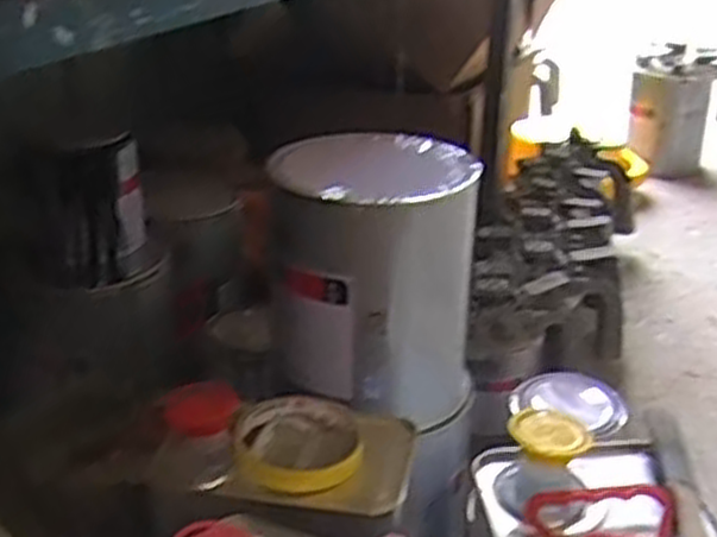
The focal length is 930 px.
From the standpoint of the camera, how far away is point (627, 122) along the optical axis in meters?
1.83

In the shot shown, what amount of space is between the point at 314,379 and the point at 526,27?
0.92m

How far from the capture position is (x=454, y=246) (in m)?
0.69

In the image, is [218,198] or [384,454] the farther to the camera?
[218,198]

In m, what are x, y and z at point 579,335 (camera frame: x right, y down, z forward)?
(0.264, 0.080, 1.103)

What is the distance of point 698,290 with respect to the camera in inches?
53.13

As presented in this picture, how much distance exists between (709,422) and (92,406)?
709 mm

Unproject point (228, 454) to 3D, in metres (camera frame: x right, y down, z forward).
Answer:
(-0.083, 0.120, 0.601)

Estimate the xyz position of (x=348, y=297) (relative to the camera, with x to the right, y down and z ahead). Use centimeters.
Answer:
(-0.7, 2.1, 68.3)

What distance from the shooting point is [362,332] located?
2.280 feet

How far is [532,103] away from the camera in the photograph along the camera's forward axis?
1991 mm

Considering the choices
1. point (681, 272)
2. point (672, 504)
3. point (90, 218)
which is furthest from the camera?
point (681, 272)

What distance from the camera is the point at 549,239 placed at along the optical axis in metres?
1.43

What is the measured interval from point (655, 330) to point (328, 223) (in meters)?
0.75

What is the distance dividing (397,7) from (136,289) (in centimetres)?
46.8

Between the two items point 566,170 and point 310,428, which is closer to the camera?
point 310,428

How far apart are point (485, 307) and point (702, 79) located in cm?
95.1

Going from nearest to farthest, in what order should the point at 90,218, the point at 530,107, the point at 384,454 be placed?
the point at 384,454
the point at 90,218
the point at 530,107

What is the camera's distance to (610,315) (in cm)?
117.6

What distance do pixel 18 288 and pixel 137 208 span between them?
0.14 metres

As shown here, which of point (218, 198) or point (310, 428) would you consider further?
point (218, 198)

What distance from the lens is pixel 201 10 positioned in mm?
634

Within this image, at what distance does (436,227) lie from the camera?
67.2 cm
